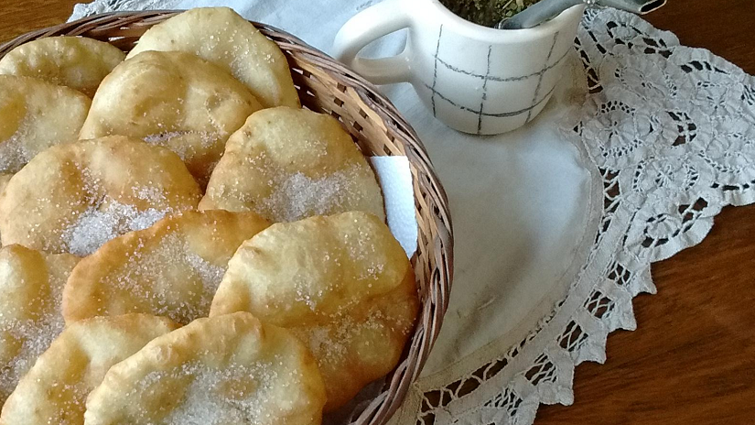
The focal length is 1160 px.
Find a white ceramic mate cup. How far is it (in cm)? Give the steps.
Position in the image: (466, 48)
Edge pixels: (358, 71), (582, 7)
Size in the image = sqrt((582 - 358)**2 + (71 - 7)**2) = 233 px
Physical size ~ 10.9 cm
Distance from the camera = focal length * physical size / size in the image = 1160 * 10.9 / 233 = 54.3 cm
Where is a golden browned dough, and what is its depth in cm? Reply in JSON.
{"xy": [198, 412], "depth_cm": 43.4}
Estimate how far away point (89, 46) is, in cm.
54.5
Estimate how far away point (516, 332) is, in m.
0.516
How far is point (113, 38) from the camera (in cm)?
56.6
